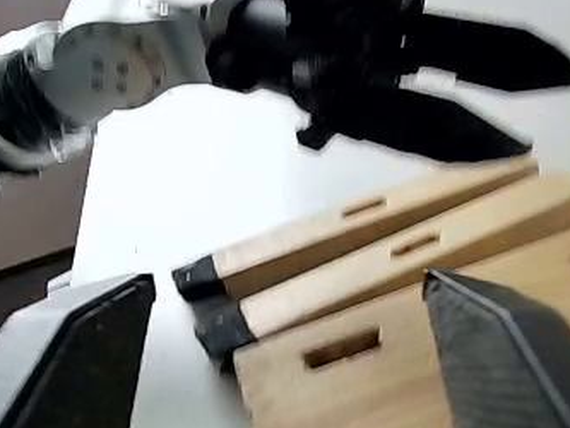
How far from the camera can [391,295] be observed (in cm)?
25.8

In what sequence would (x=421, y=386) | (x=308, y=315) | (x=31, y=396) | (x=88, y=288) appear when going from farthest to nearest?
(x=308, y=315) → (x=421, y=386) → (x=88, y=288) → (x=31, y=396)

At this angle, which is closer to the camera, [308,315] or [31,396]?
[31,396]

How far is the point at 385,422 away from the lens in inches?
7.43

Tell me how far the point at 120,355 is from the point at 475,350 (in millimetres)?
56

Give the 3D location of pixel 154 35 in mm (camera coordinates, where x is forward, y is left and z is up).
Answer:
(286, 68, 93)

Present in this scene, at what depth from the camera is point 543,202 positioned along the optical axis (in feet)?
0.88

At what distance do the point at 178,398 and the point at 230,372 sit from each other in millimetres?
28

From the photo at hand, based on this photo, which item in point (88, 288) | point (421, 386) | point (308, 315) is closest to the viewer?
point (88, 288)

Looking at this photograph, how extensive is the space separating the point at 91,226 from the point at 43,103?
138mm

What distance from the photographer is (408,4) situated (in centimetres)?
23.2

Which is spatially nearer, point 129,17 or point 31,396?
point 31,396

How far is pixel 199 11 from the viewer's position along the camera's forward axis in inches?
10.74

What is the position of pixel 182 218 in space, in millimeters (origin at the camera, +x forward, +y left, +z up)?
(406, 79, -4)

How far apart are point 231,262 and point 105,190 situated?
0.22m

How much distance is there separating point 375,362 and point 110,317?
0.15 meters

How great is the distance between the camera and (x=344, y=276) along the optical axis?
27.1 cm

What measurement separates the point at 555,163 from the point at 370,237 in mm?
136

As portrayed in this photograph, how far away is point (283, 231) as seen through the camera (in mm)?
323

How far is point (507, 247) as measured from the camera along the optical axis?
0.26 meters

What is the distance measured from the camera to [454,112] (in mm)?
185

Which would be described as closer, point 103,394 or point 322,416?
point 103,394

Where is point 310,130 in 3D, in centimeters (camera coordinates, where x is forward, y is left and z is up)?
(22.6, -1.1, 3.5)
